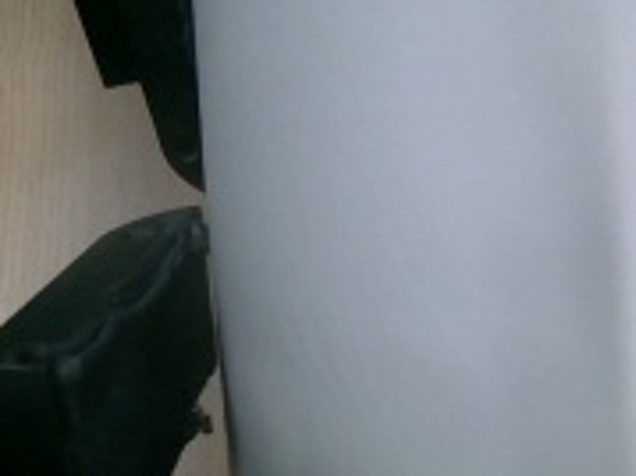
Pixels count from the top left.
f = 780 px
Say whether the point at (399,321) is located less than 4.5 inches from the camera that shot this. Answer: yes
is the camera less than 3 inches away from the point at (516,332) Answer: yes
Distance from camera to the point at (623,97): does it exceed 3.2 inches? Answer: no
